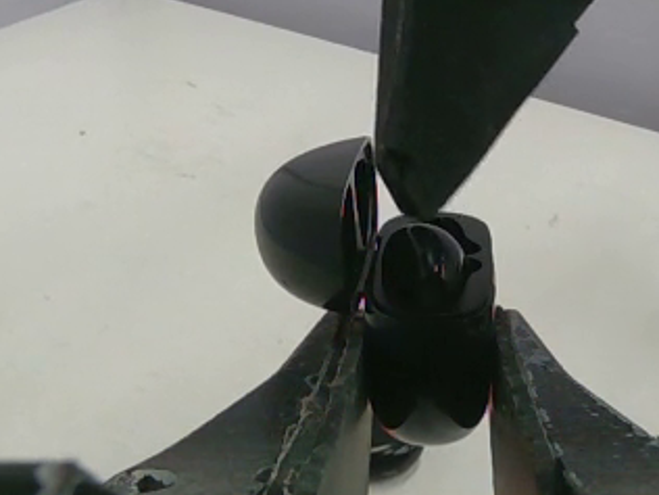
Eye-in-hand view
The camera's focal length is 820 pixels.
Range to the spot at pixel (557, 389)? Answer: 10.0 cm
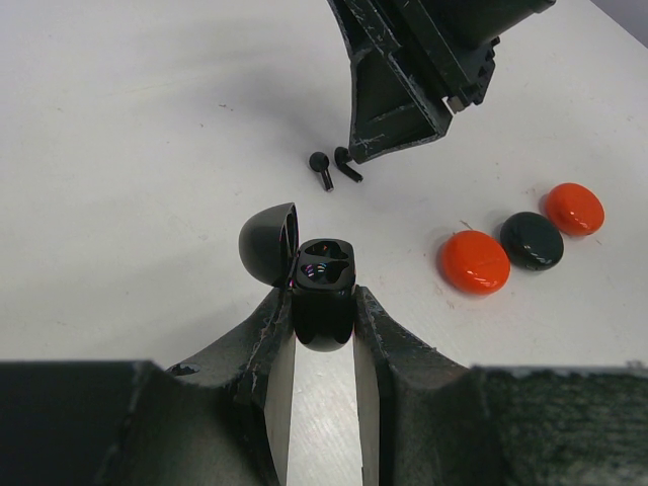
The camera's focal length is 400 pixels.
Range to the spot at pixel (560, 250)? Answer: 29.9 cm
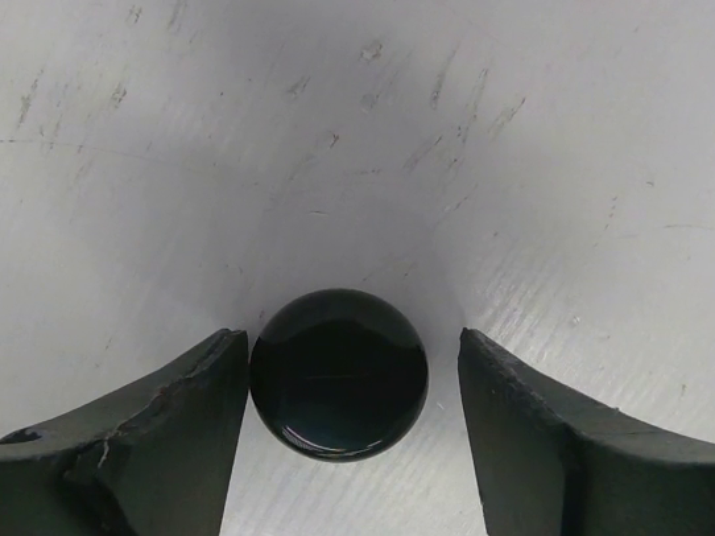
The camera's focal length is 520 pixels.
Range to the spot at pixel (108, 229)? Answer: 14.5 cm
